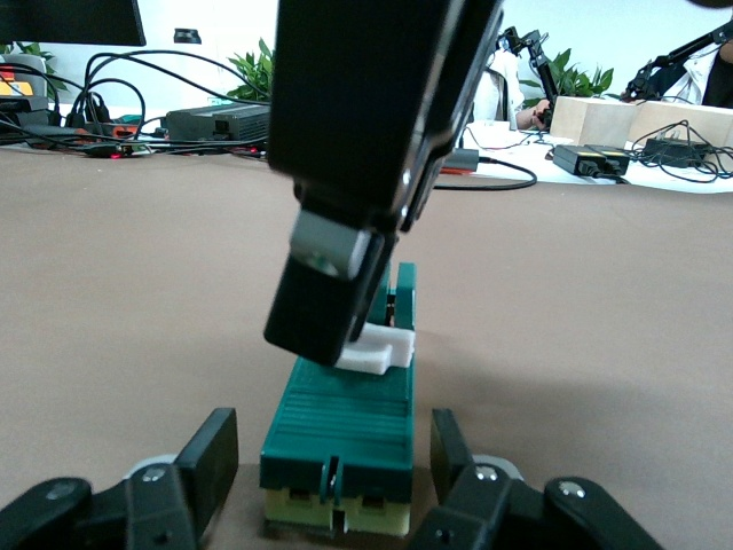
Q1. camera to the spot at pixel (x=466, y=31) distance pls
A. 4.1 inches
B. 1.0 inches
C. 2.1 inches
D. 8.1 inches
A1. A. 4.1 inches

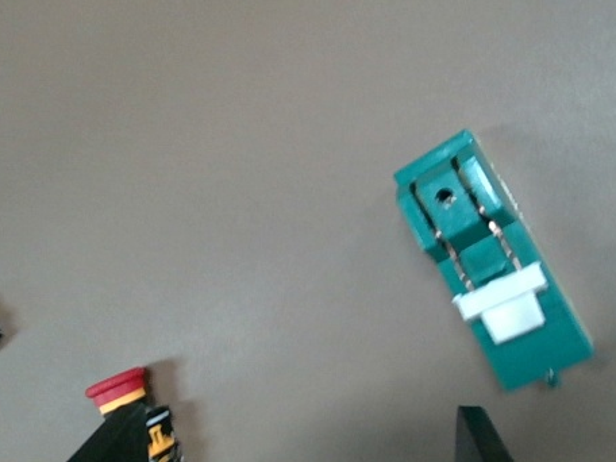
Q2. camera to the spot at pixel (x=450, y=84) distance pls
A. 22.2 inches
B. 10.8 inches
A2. B. 10.8 inches

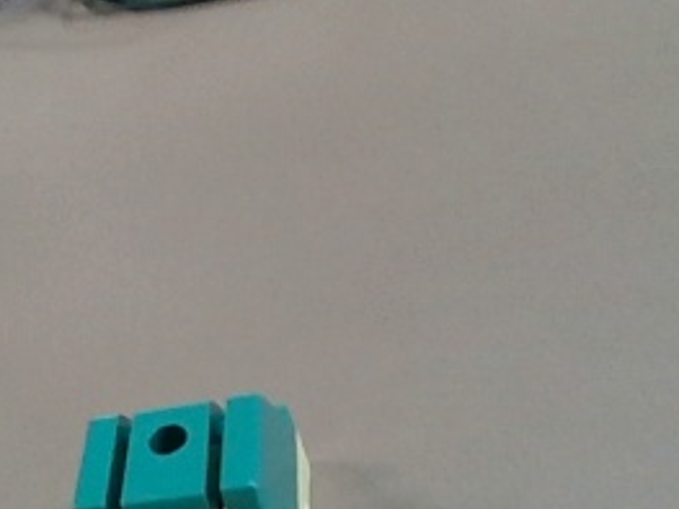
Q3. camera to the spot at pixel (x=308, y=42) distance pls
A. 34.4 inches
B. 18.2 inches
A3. B. 18.2 inches

